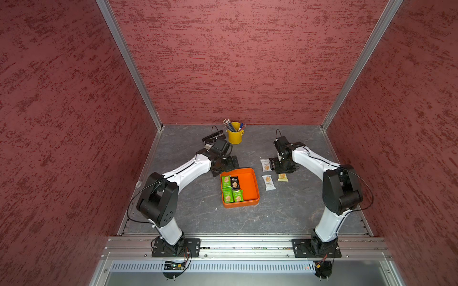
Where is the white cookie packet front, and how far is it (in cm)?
(268, 181), 94.8 cm
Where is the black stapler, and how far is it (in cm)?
(217, 136), 114.0 cm
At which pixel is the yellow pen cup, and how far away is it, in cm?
(235, 137), 109.3 cm
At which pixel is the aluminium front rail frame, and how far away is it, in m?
(364, 261), 0.774 m
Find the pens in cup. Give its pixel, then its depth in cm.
(227, 123), 101.9 cm
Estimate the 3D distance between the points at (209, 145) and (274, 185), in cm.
46.5
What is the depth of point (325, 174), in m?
0.507
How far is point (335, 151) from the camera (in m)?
1.163
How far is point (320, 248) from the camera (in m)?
0.662
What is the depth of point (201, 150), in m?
0.661
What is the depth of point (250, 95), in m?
1.077
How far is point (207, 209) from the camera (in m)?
0.866
